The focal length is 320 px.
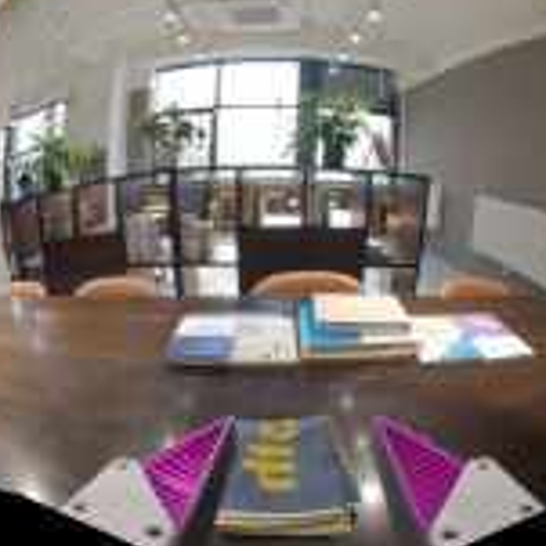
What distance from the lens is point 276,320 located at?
84.7 cm

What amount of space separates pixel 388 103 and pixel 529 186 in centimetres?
393.3

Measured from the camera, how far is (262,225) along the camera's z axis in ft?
5.771

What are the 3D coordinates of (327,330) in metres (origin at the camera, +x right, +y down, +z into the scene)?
(0.123, 0.131, 0.709)

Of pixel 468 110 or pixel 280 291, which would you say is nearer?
pixel 280 291

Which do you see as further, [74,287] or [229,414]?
[74,287]

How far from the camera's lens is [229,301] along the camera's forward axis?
1.011 metres

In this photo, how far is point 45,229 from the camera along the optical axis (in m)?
1.825

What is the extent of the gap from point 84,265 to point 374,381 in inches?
77.70

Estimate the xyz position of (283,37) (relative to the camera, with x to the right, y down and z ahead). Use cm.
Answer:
(7.6, -421.4, 445.1)

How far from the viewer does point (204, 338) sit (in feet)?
2.408

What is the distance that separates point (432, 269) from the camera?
4098 millimetres

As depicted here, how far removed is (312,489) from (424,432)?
0.250m

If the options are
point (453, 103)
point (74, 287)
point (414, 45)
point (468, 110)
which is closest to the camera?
point (74, 287)

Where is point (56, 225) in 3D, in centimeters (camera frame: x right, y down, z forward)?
(-155.7, -36.8, 184.0)

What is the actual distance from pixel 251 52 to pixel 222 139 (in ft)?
6.029

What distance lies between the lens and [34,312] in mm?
921

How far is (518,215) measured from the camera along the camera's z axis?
2464 millimetres

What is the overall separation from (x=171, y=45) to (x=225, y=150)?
8.388 feet

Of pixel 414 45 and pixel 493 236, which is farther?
pixel 414 45

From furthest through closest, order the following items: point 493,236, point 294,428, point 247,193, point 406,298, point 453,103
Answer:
1. point 453,103
2. point 493,236
3. point 247,193
4. point 406,298
5. point 294,428

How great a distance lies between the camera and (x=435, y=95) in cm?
397.1

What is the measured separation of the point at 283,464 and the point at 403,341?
0.429 metres
